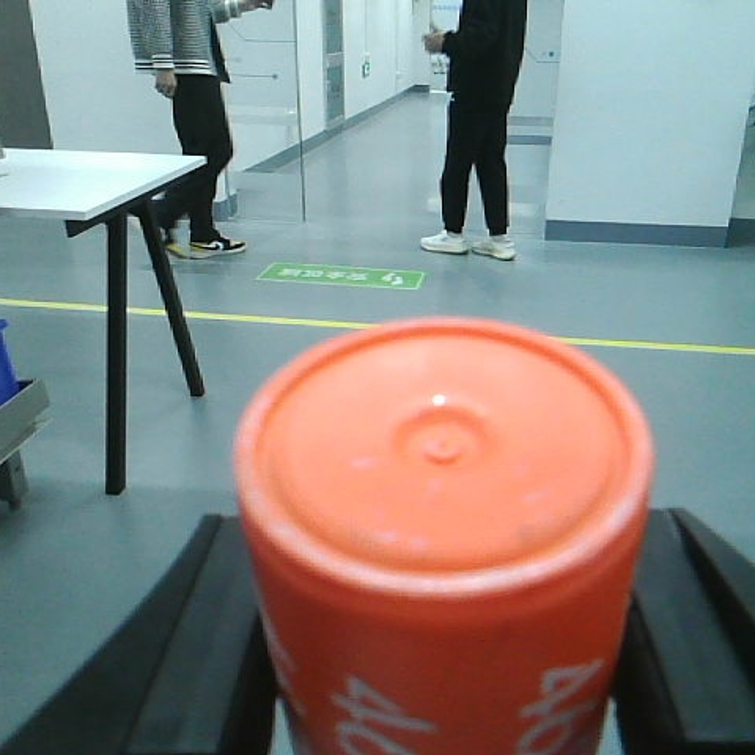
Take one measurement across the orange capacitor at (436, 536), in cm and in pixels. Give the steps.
Actual size ≈ 3.8 cm
Edges: (247, 536), (640, 536)
Size in the image = 640 - 247 = 393 px
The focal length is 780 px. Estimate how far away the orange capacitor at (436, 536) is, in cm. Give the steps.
Distance = focal length · actual size / size in the image = 780 · 3.8 / 393 = 7.5 cm
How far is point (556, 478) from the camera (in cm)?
7.7
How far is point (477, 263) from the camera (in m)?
3.794
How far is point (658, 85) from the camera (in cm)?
388.4
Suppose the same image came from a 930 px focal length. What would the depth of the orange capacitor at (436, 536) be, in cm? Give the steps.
Distance = focal length · actual size / size in the image = 930 · 3.8 / 393 = 9.0 cm
